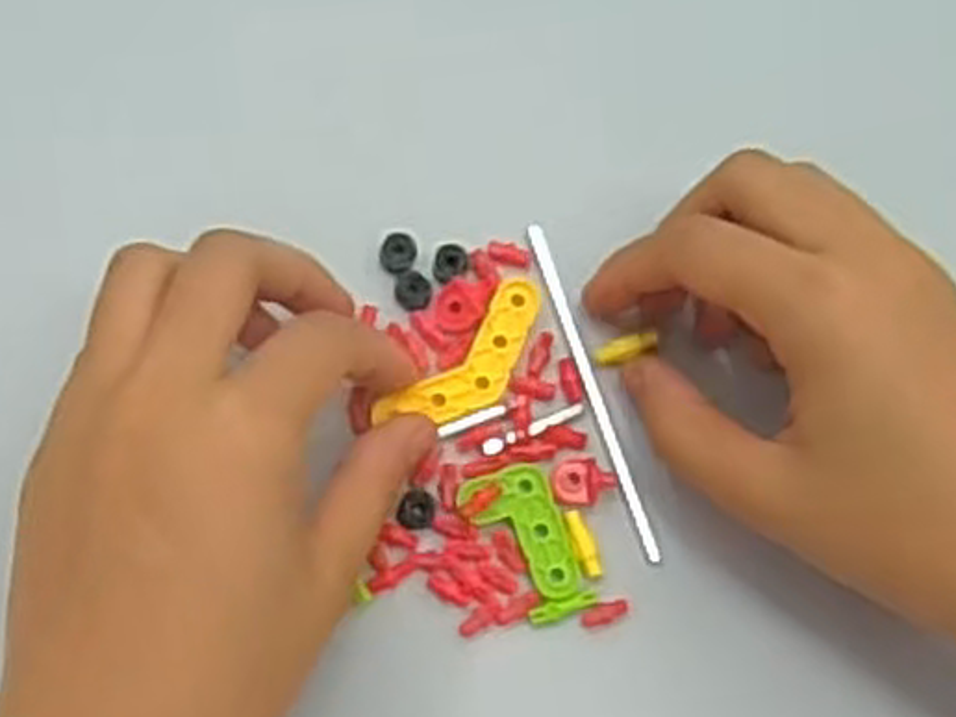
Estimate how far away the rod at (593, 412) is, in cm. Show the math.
Edge pixels: (534, 225), (653, 564)
Physical size ≈ 9.8 cm
Apparent size = √((653 − 534)² + (564 − 225)²) = 359 px
Focal length ≈ 1360 px
Distance = focal length × physical size / apparent size = 1360 × 9.8 / 359 = 37.1 cm
